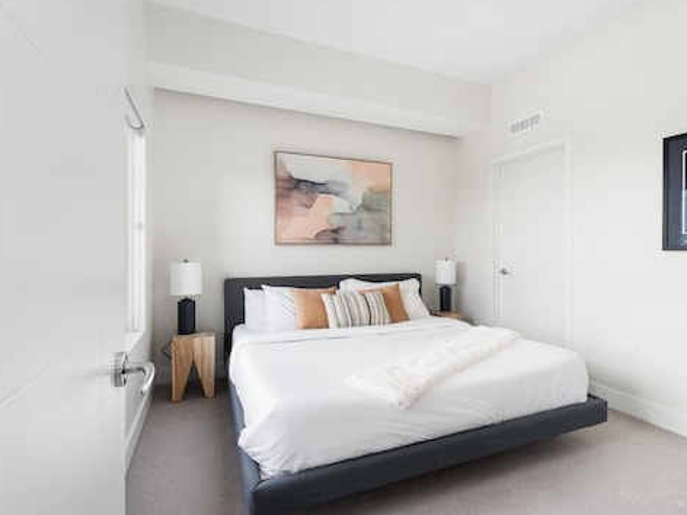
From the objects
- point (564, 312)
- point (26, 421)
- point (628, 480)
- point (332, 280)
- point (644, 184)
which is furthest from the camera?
point (332, 280)

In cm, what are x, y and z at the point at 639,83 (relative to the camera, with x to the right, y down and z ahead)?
(207, -121, 263)

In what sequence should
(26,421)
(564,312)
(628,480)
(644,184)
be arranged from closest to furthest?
(26,421)
(628,480)
(644,184)
(564,312)

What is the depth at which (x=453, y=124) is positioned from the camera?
3.98 meters

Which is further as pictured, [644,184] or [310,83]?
[310,83]

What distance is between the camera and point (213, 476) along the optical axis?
2.13 m

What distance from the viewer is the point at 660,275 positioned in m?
2.52

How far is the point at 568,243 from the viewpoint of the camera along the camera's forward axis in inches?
124

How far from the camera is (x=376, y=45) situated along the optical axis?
3.33 meters

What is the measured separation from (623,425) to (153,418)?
3175 millimetres

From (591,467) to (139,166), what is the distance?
3.41 meters

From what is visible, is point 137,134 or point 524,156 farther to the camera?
point 524,156

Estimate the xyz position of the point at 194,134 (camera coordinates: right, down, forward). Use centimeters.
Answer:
(-130, -109, 366)

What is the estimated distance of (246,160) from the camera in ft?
12.5

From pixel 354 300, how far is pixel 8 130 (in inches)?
119

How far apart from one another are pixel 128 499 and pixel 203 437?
66cm

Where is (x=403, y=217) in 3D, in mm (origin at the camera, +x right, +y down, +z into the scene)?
(691, -448, 4435)

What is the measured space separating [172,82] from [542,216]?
328 centimetres

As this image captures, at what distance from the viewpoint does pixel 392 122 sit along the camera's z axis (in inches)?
159

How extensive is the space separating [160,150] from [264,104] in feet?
3.18

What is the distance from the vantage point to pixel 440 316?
398cm

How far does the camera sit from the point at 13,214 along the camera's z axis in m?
0.42

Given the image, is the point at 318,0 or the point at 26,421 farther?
the point at 318,0
